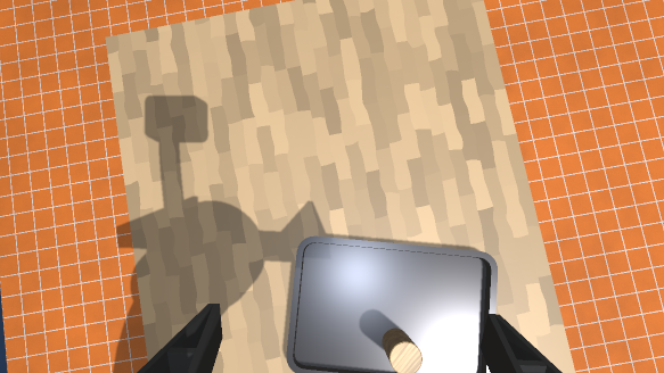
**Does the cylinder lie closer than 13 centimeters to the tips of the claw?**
nope

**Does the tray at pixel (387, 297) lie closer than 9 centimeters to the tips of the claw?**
nope

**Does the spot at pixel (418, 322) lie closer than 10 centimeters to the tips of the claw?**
nope

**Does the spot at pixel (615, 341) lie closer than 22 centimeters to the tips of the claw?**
nope

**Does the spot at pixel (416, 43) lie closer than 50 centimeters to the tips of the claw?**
yep

